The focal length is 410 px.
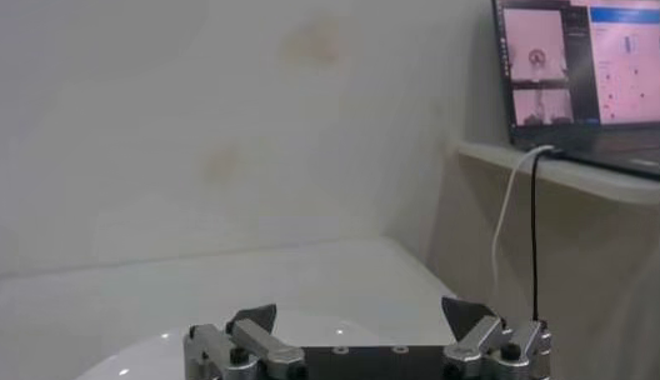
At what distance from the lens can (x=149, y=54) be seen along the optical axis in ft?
1.93

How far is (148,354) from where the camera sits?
1.257 feet

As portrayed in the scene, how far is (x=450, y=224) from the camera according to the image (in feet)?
2.46

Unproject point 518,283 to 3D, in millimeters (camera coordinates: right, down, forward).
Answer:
(368, 182, 782)

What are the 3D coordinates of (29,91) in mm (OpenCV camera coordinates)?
(-401, -130, 564)

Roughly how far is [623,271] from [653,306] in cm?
14.0

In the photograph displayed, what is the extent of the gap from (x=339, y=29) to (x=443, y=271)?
0.46 metres

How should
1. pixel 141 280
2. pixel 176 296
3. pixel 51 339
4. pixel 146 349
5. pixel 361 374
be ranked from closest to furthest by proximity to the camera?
pixel 361 374 < pixel 146 349 < pixel 51 339 < pixel 176 296 < pixel 141 280

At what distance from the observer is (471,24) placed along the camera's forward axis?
0.69 m

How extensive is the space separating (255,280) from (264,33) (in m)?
0.36

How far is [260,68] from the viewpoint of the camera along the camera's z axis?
24.67 inches

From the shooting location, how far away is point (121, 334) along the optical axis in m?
0.45

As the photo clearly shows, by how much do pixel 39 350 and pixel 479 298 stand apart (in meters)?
0.70

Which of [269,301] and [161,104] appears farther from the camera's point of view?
[161,104]

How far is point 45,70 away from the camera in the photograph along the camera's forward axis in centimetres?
56.4

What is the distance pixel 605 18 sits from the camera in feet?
2.29

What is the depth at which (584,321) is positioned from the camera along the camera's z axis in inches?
32.44

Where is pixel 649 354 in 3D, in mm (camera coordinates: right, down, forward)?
(730, 374, 889)

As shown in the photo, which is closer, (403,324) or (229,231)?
(403,324)

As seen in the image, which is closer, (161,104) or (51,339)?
(51,339)

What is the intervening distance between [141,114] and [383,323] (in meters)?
0.44

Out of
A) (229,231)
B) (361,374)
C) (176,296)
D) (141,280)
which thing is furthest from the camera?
(229,231)

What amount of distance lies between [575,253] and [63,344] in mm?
843
